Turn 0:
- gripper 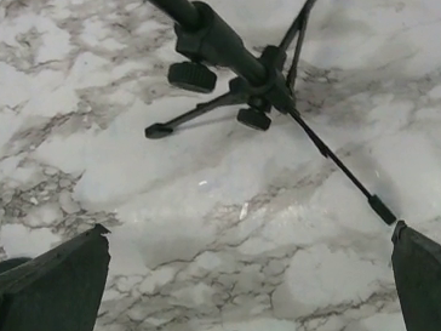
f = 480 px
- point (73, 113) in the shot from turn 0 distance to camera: 42.7 cm
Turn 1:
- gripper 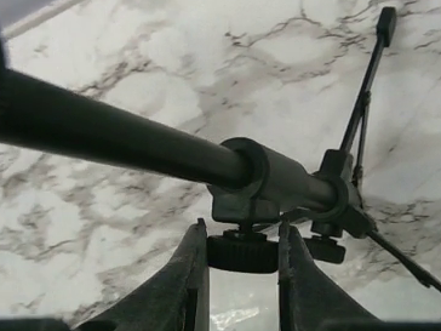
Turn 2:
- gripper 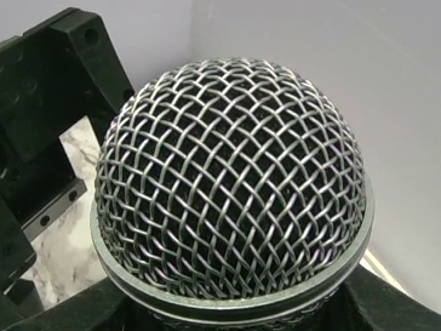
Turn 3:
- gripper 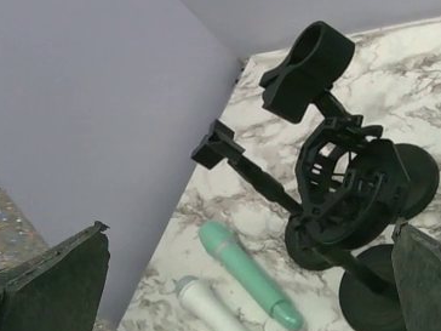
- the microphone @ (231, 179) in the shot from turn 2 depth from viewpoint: 7.5 cm
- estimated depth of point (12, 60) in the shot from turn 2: 20.6 cm
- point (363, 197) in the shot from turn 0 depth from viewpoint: 32.5 cm
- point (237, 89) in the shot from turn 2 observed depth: 8.3 cm
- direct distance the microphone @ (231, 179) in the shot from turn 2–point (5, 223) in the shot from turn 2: 18.1 cm
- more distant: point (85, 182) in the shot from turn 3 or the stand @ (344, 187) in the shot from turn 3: point (85, 182) in the shot from turn 3
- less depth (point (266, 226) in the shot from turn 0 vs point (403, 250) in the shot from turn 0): point (403, 250) in the shot from turn 0
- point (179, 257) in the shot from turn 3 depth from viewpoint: 79.7 cm
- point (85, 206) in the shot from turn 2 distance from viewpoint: 56.6 cm
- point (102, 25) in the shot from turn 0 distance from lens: 42.4 cm
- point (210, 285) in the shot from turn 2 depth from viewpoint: 7.8 cm
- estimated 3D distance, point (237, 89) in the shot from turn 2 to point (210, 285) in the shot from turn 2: 3.3 cm
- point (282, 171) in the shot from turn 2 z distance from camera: 7.6 cm
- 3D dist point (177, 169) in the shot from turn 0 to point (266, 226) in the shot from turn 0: 8.6 cm
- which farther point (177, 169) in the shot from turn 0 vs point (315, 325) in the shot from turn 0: point (177, 169) in the shot from turn 0
